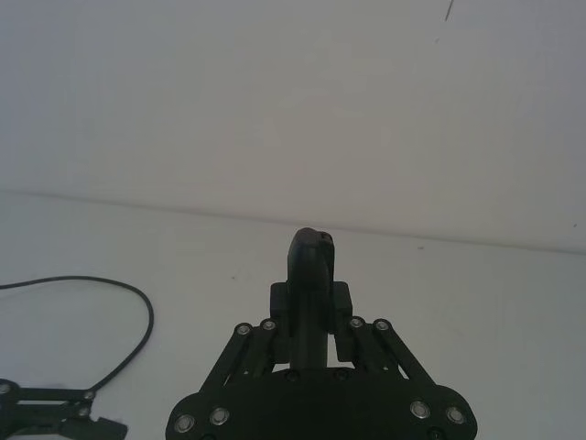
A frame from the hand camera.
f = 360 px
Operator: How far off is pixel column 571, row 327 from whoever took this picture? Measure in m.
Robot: Around 0.353 m.
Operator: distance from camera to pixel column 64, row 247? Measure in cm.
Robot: Its depth is about 45.4 cm.
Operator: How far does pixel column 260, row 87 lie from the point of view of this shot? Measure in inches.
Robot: The camera is 19.2 in from pixel column 260, row 87.
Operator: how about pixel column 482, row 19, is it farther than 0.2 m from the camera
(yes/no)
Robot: yes
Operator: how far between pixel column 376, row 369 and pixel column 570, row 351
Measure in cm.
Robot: Approximately 31.1 cm.
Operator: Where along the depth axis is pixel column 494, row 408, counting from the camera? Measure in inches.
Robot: 10.6 in, roughly.
